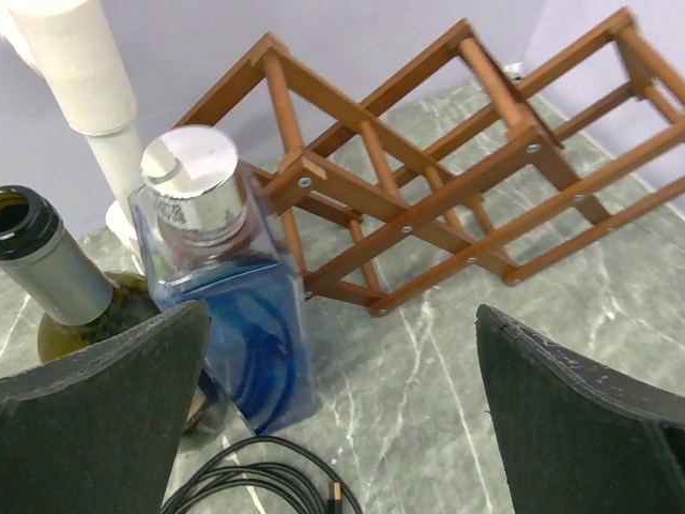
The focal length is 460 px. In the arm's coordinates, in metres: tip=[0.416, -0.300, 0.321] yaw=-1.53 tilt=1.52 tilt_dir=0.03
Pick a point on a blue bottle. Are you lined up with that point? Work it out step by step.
Blue bottle: pixel (218, 259)
Where the gripper would land if lowered straight down: (319, 485)
Error right in the picture ≈ -0.055 m
Error up in the picture ≈ 0.048 m
Picture right, in the arm's axes = (cos(yaw), sin(yaw)) = (cos(-1.53), sin(-1.53)) = (0.041, -0.999)
Picture up, in the arm's axes = (-sin(yaw), cos(yaw)) = (0.999, 0.041)
Move = error right × picture right + error up × picture up = -0.055 × (0.041, -0.999) + 0.048 × (0.999, 0.041) = (0.046, 0.057) m
New position = tip + move = (0.416, -0.300) + (0.046, 0.057) = (0.462, -0.243) m
Length of the move = √(0.046² + 0.057²) = 0.073 m
Lined up (within 0.02 m)? 0.073 ≥ 0.02, so no
